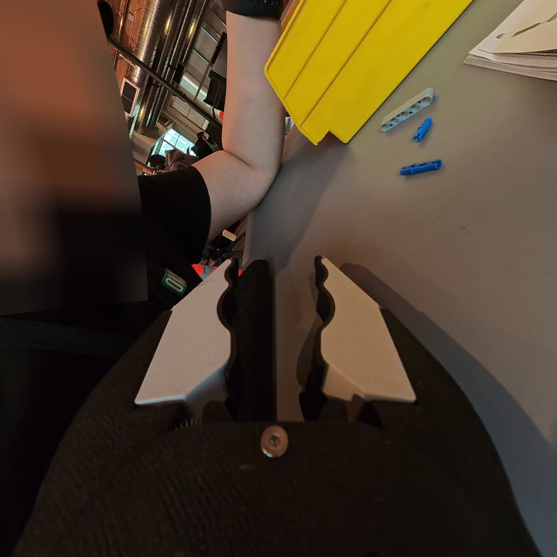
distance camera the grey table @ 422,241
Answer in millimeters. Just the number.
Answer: 126
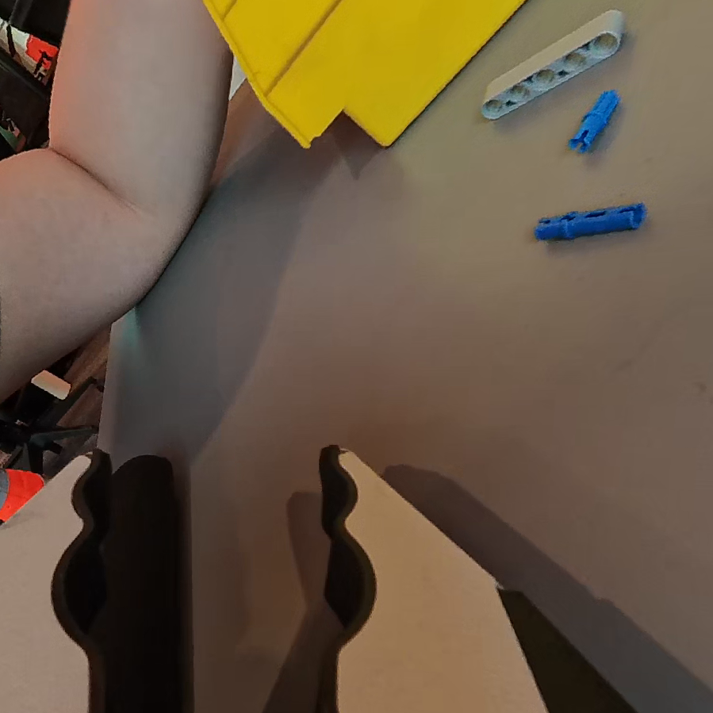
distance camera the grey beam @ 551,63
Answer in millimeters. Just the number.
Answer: 218
